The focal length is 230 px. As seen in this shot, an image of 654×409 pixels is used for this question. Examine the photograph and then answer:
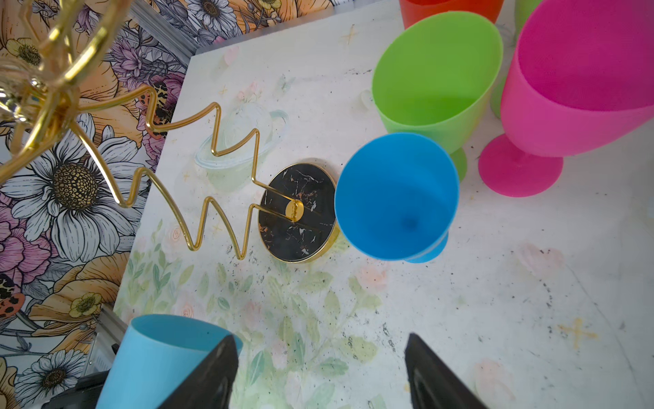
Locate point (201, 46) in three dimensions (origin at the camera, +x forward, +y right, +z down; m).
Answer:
(0.681, -0.354, -0.473)

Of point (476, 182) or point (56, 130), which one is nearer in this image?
point (56, 130)

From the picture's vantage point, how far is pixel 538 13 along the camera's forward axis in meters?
0.137

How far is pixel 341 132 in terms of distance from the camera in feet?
1.249

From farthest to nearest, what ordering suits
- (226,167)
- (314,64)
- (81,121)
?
(81,121) → (226,167) → (314,64)

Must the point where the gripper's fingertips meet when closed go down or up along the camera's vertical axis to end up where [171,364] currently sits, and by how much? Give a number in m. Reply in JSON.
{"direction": "down", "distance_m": 0.039}

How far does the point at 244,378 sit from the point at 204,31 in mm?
793

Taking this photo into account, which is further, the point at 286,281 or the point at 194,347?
the point at 286,281

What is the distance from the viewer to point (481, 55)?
0.166 metres

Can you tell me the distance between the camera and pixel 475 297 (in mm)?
257

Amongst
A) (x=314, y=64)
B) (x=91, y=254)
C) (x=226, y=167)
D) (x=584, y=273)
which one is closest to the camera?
(x=584, y=273)

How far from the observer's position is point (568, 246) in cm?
23.0

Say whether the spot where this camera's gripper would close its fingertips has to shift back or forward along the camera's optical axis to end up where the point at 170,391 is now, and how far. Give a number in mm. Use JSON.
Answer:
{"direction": "forward", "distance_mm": 53}

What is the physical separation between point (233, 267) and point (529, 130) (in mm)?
440

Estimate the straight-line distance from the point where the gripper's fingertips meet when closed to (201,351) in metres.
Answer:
0.106

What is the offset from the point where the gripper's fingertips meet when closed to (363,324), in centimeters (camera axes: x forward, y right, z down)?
(21.2, 5.9, 8.5)

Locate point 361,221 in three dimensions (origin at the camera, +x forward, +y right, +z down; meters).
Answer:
(0.194, 0.035, 0.004)

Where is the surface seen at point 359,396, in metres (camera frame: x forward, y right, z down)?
(0.292, 0.050, 0.214)

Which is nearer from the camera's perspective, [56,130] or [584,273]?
[56,130]

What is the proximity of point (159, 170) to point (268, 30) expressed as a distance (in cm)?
44.3

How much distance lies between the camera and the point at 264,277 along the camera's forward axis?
0.397 meters

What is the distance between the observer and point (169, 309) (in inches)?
19.58

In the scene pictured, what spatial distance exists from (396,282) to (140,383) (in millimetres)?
263

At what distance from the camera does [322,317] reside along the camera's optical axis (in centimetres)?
33.5

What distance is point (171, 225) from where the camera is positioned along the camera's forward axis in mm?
555

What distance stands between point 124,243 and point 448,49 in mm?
831

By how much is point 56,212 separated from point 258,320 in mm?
555
